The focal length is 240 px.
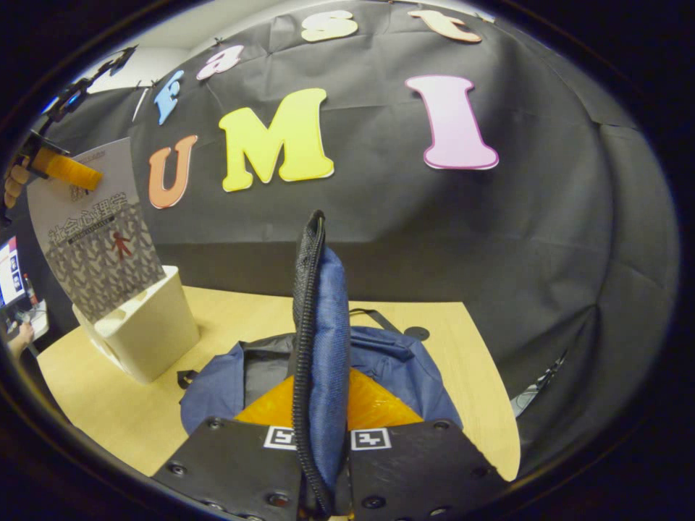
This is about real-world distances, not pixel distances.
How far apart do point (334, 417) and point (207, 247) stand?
2.578 feet

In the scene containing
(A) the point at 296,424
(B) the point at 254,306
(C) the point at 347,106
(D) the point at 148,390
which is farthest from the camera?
(B) the point at 254,306

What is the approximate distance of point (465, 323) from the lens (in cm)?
49.3

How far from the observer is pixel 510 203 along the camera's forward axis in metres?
0.465

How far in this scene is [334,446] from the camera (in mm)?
57

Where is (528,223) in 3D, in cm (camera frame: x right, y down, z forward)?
(45.1, -11.8, 46.2)

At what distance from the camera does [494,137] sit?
1.378ft

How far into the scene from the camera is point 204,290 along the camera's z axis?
750 mm

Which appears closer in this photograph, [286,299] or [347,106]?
[347,106]

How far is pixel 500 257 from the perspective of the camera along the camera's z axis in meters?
0.512

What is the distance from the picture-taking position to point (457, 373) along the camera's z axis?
0.337 m

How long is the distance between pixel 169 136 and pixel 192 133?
0.155 metres

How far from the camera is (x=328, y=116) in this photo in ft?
1.707

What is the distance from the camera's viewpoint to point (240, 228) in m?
0.654

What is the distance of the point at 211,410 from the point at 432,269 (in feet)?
1.880

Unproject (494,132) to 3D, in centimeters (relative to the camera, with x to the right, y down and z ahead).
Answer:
(36.1, -36.1, 41.5)

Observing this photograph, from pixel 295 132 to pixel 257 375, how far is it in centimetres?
64.7

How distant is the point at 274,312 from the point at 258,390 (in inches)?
12.60

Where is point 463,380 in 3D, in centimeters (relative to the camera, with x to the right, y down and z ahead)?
(20.1, 22.0, 31.5)

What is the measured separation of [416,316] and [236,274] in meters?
0.554

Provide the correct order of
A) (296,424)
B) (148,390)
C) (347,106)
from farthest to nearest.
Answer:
1. (347,106)
2. (148,390)
3. (296,424)

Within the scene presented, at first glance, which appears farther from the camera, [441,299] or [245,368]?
[441,299]
